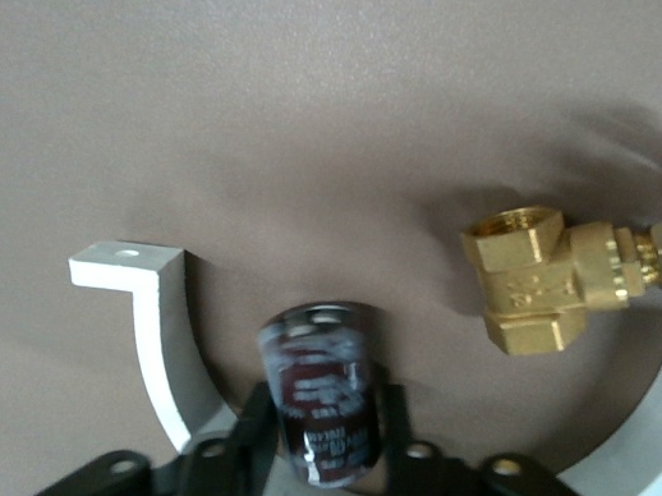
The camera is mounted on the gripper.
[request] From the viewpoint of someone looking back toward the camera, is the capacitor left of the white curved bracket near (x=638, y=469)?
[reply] no
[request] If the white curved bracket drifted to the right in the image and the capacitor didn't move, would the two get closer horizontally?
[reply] no
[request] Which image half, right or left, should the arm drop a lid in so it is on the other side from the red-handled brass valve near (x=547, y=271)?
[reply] left
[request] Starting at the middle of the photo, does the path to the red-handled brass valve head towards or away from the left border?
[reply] away from
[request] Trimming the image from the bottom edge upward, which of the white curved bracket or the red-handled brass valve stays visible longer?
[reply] the red-handled brass valve
